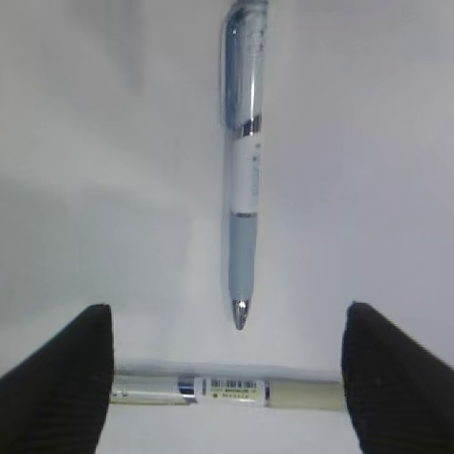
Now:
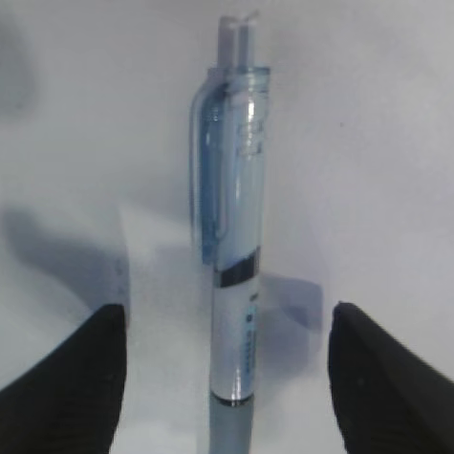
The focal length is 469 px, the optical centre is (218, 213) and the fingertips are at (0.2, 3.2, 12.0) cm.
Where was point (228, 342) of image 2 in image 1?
[241, 173]
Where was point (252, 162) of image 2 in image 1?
[256, 56]
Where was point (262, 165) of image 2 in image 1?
[263, 60]
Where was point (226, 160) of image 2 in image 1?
[240, 55]
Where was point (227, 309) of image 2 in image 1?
[240, 152]
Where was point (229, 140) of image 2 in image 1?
[243, 41]
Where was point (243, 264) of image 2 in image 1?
[250, 123]
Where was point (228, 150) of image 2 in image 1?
[242, 47]
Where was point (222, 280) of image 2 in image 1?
[237, 134]
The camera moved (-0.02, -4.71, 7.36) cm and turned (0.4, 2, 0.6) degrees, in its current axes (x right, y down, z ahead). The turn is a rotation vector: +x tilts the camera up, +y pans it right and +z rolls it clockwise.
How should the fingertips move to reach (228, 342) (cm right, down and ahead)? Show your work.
In image 1: (241, 173)
Lens distortion: small
Corrected for the turn = (241, 173) rotated by (-0.4, -2, -0.6) degrees = (224, 176)
Disparity in y = 176 - 342 = -166 px
Pixels from centre = 176 - 213 = -37 px
Depth = (focal length * move down - pixels from centre * move ahead) / disparity = (469 * (-4.71) - (-37) * 7.36) / (-166) = (-2208.99 - (-272.32)) / (-166) = -1936.67 / (-166) = 11.7 cm
Right of the camera = (x - centre x) * depth / focal length = (228 - 218) * 11.7 / 469 = 0.2 cm
Down from the camera = (y - centre y) * depth / focal length = (342 - 213) * 11.7 / 469 = 3.2 cm
Offset = (right, down, depth) - fingertips = (0.2, 3.2, 11.7) - (0.2, 3.2, 12.0) = (0.0, 0.0, -0.3) cm
Between the fingers? yes
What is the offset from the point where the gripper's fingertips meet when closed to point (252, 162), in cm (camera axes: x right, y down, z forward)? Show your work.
In image 1: (256, 56)
Lens distortion: small
Corrected for the turn = (256, 56) rotated by (-0.4, -2, -0.6) degrees = (238, 60)
Disparity in y = 60 - 162 = -102 px
Pixels from centre = 60 - 213 = -153 px
Depth = (focal length * move down - pixels from centre * move ahead) / disparity = (469 * (-4.71) - (-153) * 7.36) / (-102) = (-2208.99 - (-1126.08)) / (-102) = -1082.91 / (-102) = 10.6 cm
Right of the camera = (x - centre x) * depth / focal length = (252 - 218) * 10.6 / 469 = 0.8 cm
Down from the camera = (y - centre y) * depth / focal length = (162 - 213) * 10.6 / 469 = -1.2 cm
Offset = (right, down, depth) - fingertips = (0.8, -1.2, 10.6) - (0.2, 3.2, 12.0) = (0.6, -4.4, -1.4) cm
Between the fingers? no
